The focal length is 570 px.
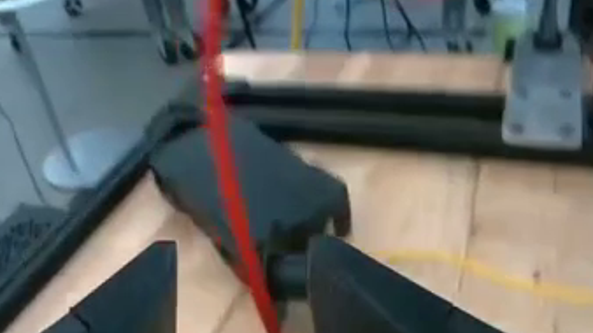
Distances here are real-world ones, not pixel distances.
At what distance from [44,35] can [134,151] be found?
3004 mm

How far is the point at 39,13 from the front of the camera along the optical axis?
131.60 inches

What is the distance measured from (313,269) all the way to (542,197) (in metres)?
0.36

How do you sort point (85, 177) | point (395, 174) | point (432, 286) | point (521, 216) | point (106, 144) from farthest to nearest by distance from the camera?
1. point (106, 144)
2. point (85, 177)
3. point (395, 174)
4. point (521, 216)
5. point (432, 286)

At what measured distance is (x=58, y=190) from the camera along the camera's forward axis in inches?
70.79

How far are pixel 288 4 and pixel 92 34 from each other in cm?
109.7

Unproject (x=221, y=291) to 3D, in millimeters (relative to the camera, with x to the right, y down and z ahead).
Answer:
(-50, 83, 374)

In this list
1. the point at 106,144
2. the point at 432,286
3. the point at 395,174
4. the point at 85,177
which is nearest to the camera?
the point at 432,286

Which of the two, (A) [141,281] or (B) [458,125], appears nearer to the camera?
(A) [141,281]

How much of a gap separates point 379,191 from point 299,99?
5.50 inches

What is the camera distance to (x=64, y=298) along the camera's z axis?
38.2 cm

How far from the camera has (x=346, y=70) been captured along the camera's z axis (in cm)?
60.6

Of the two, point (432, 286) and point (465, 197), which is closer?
point (432, 286)

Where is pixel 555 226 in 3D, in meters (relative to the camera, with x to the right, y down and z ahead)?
(0.162, 0.039, 0.395)

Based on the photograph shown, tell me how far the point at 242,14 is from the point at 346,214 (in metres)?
2.52

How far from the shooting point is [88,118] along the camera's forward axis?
218.2 centimetres

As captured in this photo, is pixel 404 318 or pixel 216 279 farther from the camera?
pixel 216 279

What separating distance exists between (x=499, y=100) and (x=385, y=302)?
17.23 inches

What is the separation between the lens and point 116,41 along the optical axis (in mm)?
2846

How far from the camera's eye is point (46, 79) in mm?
2568

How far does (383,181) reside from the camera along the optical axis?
0.45 meters

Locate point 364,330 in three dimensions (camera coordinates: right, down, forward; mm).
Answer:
(9, 23, 82)

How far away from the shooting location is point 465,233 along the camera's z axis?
398mm
